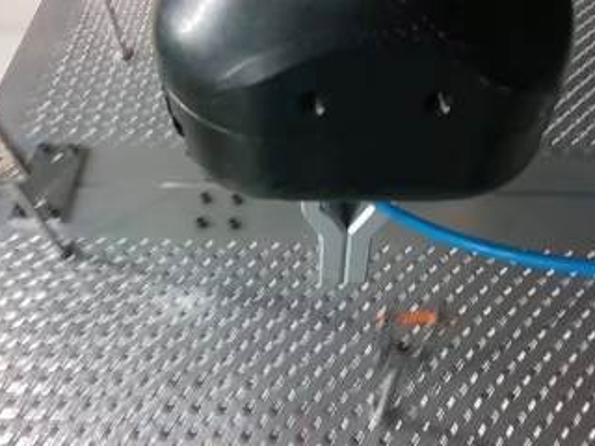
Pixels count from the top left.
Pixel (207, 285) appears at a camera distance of 0.487 meters.
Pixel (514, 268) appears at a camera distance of 0.491 meters.
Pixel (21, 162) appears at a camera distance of 0.418 meters.
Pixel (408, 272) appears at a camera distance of 0.497 meters.
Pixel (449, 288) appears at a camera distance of 0.481 meters.
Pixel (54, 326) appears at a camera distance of 0.468 meters.
